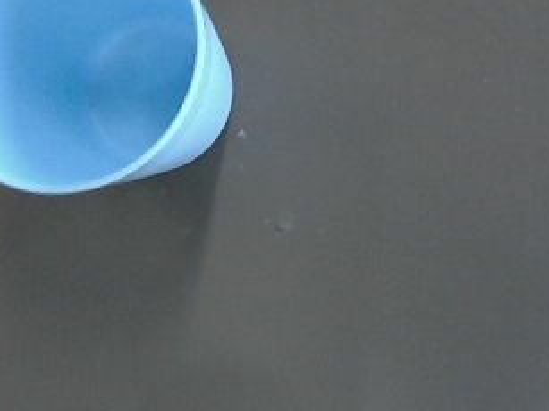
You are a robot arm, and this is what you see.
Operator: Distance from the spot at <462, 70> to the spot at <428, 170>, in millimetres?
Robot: about 36 millimetres
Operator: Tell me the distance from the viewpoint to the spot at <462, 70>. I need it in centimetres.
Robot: about 27.6 centimetres
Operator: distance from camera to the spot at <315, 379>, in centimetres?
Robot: about 28.1 centimetres
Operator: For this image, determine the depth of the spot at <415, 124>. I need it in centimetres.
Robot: about 27.8 centimetres
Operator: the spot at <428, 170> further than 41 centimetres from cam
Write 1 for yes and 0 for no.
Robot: 0
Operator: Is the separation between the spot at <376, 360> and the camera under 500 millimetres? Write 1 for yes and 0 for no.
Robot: 1
